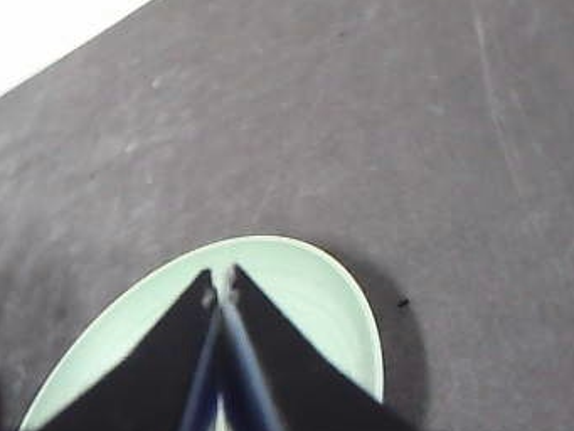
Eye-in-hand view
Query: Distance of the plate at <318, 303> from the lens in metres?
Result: 0.353 metres
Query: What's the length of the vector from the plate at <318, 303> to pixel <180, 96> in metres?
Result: 0.297 metres
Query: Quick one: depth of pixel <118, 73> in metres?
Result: 0.704 metres
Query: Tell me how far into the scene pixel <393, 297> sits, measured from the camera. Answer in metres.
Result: 0.349 metres
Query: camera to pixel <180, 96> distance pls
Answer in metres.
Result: 0.599 metres
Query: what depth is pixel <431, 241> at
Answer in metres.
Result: 0.357 metres
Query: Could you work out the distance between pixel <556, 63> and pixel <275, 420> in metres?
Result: 0.349 metres
